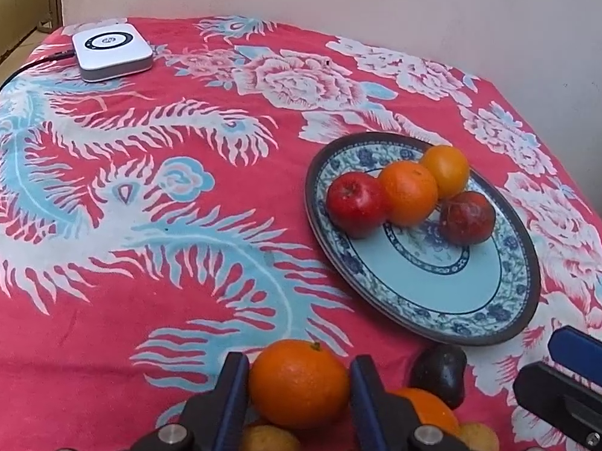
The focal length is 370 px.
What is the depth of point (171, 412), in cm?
12.0
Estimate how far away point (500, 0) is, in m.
0.320
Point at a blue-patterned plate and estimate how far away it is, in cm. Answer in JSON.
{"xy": [408, 304], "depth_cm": 16.5}
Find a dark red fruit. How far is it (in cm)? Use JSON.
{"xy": [467, 217], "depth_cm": 18.1}
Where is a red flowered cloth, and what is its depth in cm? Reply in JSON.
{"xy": [101, 249], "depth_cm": 15.0}
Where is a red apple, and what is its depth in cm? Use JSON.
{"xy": [357, 207], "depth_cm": 16.4}
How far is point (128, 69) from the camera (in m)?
0.230
